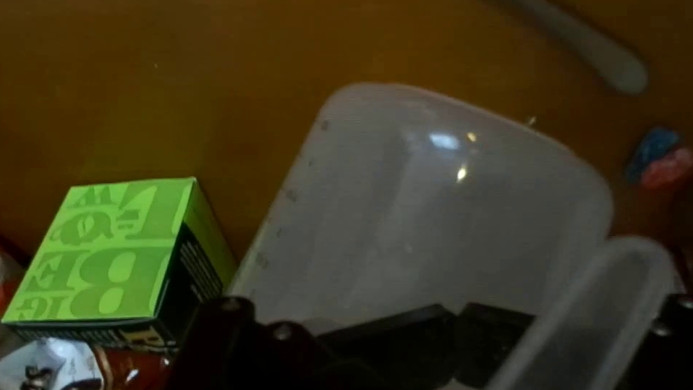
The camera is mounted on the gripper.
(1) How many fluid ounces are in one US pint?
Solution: There are 16 US fluid ounces in one US pint.
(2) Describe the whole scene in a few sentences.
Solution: A translucent plastic container with a handle fills the middle of the view, over a brown surface, with dark gripper parts along the bottom edge. A bright green box with large printed letters sits at the left, near some shiny packaging in the corner. At the right are a small blue and pink item and the end of a pale, long object.
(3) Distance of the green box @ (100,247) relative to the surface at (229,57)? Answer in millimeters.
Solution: 104
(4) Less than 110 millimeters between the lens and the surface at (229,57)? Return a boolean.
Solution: False
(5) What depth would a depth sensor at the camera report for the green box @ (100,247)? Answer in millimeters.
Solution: 238
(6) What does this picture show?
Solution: A close view of a translucent plastic container with a handle by dark gripper parts, with a green box and a few small items on a brown surface around it.
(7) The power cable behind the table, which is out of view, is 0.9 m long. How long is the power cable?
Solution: 0.9 m
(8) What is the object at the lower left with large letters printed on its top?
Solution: A green and black box
